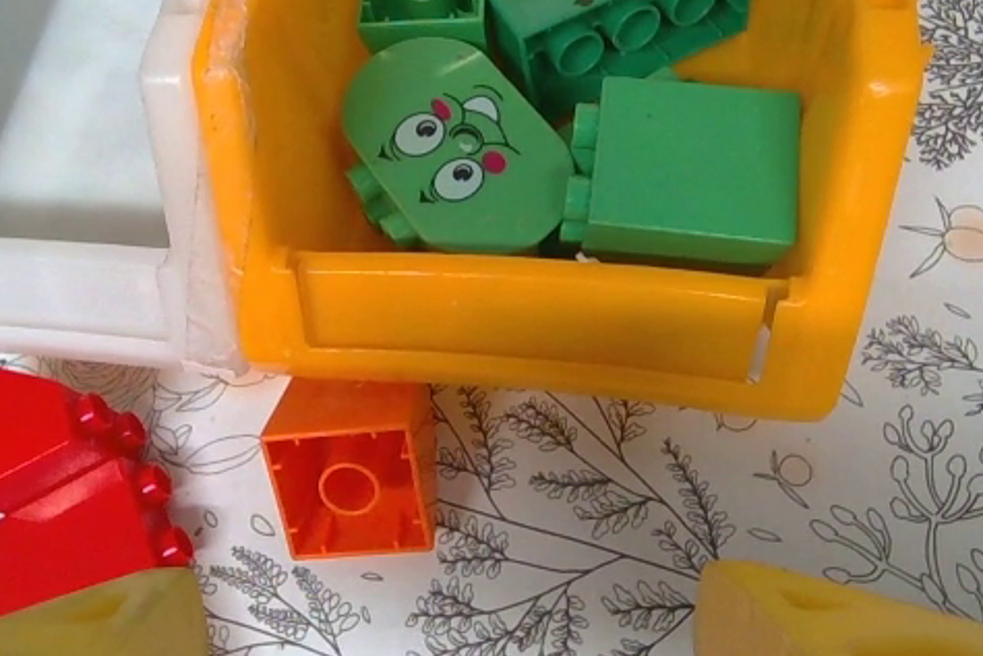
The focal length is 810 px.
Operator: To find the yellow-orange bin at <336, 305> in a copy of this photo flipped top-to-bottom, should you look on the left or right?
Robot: left
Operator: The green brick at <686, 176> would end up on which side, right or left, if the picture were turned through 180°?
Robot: left
